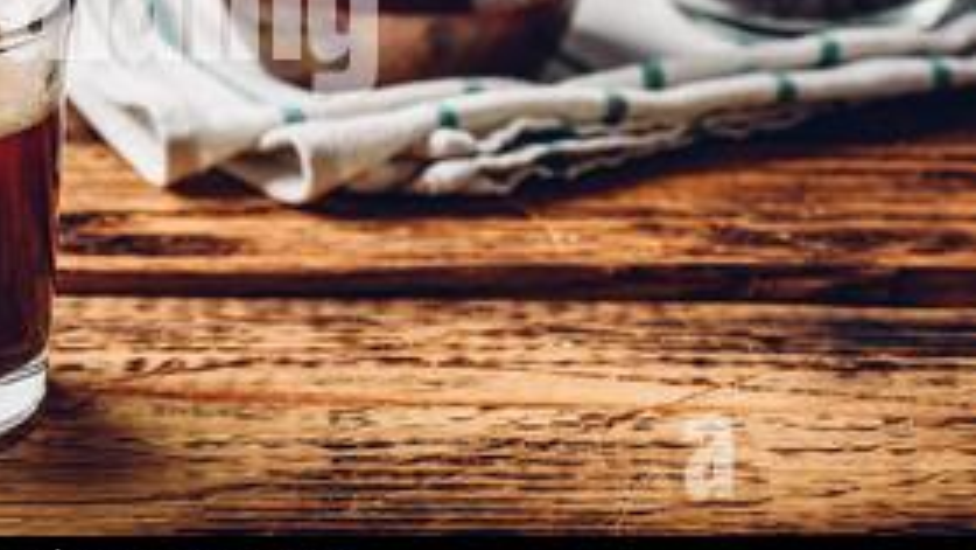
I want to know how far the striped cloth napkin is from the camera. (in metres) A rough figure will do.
0.98
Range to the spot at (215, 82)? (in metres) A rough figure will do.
1.02
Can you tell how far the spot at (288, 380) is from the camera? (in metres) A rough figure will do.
0.88
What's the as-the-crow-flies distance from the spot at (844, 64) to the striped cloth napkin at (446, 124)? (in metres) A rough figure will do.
0.11
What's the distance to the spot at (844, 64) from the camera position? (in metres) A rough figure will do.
1.04
